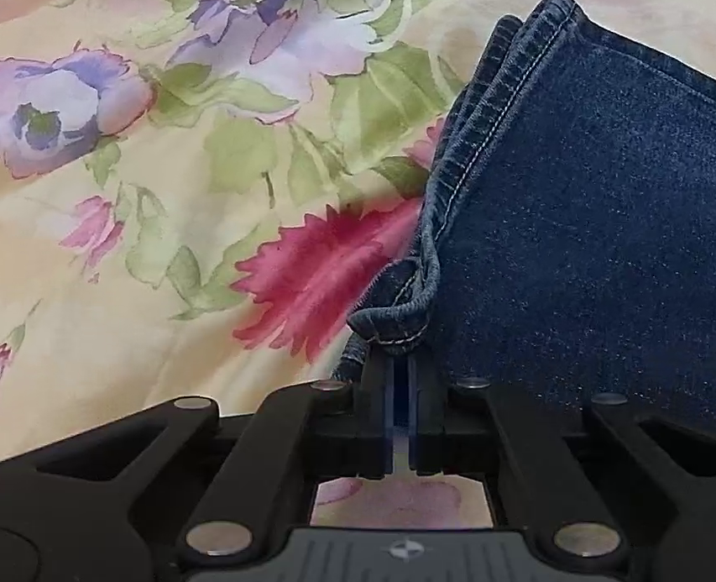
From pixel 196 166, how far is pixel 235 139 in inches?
0.75

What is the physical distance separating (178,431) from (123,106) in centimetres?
17.5

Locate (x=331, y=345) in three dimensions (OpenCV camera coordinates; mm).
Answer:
(-8, 16, 188)

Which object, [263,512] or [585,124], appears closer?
[263,512]

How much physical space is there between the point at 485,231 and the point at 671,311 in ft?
0.22

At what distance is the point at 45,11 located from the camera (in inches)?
9.75

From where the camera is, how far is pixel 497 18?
10.01 inches

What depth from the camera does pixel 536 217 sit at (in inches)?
7.77

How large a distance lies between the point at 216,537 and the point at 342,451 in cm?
3.8

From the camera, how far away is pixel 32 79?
22.5cm

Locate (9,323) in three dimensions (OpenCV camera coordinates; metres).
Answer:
(-0.110, 0.013, 0.177)

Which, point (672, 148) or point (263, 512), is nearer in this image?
point (263, 512)

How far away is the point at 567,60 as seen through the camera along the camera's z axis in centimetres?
22.7

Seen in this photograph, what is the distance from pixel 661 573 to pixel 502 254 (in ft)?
0.47

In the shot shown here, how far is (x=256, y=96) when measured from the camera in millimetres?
236

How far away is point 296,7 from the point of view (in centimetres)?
25.7

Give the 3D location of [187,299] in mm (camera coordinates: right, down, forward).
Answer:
(-53, 3, 189)

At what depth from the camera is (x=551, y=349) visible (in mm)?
176

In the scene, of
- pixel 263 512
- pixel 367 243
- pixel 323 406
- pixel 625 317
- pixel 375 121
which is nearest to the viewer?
pixel 263 512

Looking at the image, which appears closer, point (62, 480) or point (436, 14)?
point (62, 480)

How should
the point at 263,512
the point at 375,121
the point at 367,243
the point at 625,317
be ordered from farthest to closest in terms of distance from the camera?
the point at 375,121 > the point at 367,243 > the point at 625,317 > the point at 263,512

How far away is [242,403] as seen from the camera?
0.17 metres

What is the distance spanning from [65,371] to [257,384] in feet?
0.19
